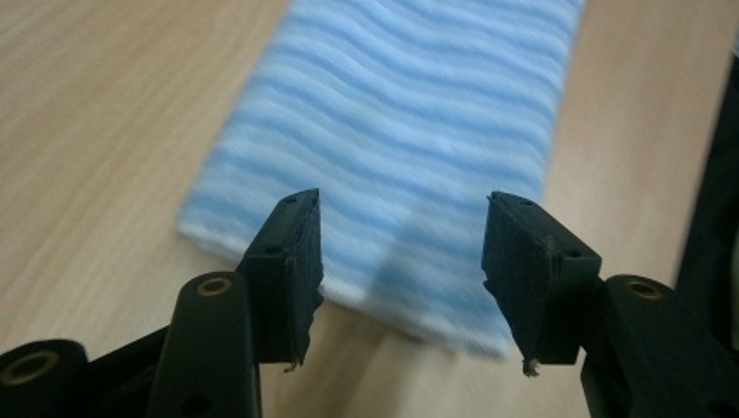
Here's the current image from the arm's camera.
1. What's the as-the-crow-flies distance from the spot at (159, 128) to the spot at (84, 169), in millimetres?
In the real scene, the spot at (159, 128) and the spot at (84, 169) are separated by 37 millimetres, point to point.
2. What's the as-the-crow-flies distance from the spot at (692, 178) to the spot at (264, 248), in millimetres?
In the real scene, the spot at (692, 178) and the spot at (264, 248) are separated by 211 millimetres, point to point.
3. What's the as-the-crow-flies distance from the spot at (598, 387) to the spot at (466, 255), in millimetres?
In the real scene, the spot at (598, 387) and the spot at (466, 255) are separated by 96 millimetres, point to point.
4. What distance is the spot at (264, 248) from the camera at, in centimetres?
The z-distance from the camera to the spot at (264, 248) is 7.5 centimetres.
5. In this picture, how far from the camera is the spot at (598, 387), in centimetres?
The depth of the spot at (598, 387) is 6.6 centimetres.
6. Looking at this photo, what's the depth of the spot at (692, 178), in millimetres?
In camera coordinates, the spot at (692, 178) has a depth of 183 millimetres.
